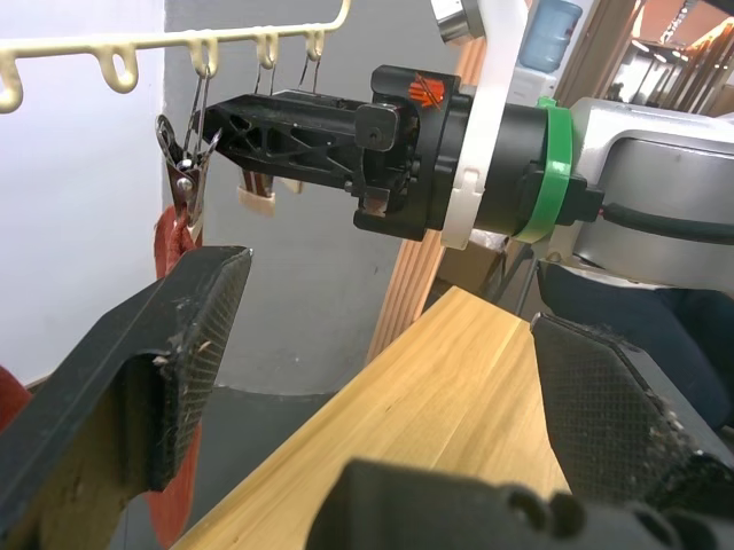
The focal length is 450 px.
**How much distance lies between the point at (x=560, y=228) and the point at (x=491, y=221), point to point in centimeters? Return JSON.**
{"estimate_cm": 2.5}

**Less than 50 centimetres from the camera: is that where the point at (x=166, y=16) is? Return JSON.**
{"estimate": false}

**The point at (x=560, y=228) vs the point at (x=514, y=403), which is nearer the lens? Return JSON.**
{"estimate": "point at (x=560, y=228)"}

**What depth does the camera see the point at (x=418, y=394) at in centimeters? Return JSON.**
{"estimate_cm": 43.1}

